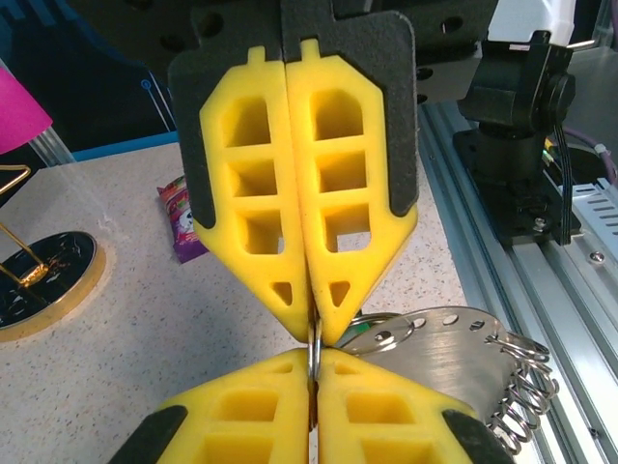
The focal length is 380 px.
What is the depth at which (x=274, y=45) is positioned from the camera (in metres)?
0.077

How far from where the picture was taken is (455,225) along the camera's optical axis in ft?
1.259

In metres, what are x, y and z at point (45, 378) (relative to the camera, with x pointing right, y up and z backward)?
(-0.251, -0.140, -0.355)

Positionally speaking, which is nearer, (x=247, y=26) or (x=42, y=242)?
(x=247, y=26)

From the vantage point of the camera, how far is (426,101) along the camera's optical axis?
0.129 m

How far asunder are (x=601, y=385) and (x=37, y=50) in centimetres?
88.2

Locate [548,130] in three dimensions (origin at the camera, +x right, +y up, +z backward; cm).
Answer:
(21.0, 8.8, -32.6)

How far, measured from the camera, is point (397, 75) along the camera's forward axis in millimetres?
73

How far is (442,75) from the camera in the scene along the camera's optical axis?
11.6cm

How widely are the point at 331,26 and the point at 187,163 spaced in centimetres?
4.1

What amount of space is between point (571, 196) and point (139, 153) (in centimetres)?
65.5

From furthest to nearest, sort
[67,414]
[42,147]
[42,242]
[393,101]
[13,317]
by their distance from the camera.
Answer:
[42,147]
[42,242]
[13,317]
[67,414]
[393,101]

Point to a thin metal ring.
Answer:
(314, 346)

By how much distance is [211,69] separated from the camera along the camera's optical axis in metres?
0.079

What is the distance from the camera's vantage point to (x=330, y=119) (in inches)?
3.31

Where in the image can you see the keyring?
[521, 388]

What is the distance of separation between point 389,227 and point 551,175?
0.401 metres

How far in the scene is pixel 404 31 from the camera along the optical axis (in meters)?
0.071

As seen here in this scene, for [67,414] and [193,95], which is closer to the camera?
[193,95]
